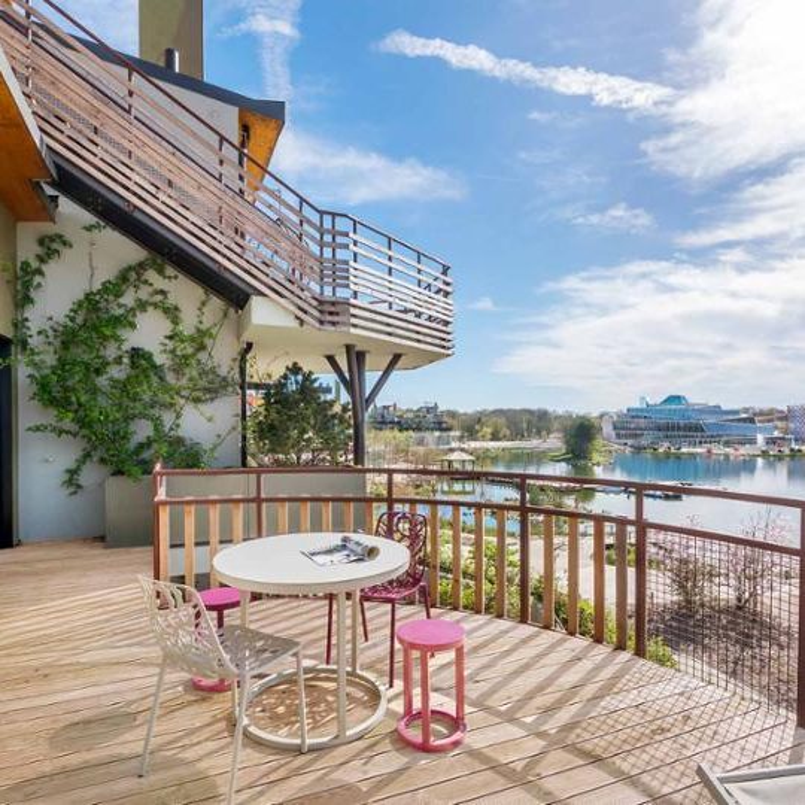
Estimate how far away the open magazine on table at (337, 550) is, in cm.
256.4
